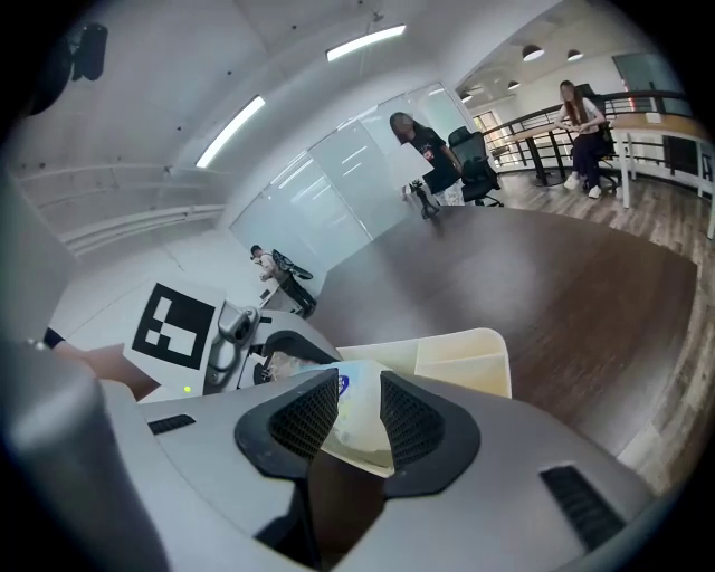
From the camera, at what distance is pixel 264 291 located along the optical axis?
3084 millimetres

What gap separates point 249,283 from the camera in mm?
2885

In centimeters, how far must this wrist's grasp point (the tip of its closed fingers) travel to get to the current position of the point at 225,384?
11.1

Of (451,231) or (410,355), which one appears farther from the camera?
(451,231)

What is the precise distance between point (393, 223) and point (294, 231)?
1.860 meters

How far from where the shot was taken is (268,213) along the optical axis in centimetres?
276.9

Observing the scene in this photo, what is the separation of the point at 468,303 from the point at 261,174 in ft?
11.701

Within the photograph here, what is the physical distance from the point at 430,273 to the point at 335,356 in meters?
0.359

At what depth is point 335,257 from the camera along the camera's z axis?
10.600 feet

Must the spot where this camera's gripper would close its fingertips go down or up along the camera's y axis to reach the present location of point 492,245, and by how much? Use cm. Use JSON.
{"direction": "up", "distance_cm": 15.9}

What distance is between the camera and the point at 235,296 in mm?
2480

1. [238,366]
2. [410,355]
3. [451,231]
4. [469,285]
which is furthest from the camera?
[451,231]

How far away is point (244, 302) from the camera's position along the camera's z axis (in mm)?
2585

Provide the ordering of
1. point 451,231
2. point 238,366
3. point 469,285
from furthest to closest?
point 451,231 > point 469,285 > point 238,366

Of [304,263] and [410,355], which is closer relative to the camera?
[410,355]

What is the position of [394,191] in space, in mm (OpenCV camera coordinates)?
(624, -1698, 2735)

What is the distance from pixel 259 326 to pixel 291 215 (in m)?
3.202

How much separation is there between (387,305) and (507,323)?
286 millimetres

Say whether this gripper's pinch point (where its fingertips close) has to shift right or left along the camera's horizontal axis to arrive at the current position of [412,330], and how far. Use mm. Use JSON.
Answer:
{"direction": "right", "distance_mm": 115}

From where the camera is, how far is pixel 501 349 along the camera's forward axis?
0.108 m

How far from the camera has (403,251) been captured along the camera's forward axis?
656 mm

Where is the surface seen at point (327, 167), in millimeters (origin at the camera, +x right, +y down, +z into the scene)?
(-546, -2049, 2499)

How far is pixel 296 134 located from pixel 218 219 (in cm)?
223.1

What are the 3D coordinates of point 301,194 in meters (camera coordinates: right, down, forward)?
(-1.038, -1.627, 2.676)

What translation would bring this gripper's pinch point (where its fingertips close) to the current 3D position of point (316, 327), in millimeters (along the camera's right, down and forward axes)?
(-149, 95, 483)

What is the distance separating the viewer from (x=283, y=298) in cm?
324.2

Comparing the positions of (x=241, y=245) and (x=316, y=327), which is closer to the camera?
(x=316, y=327)
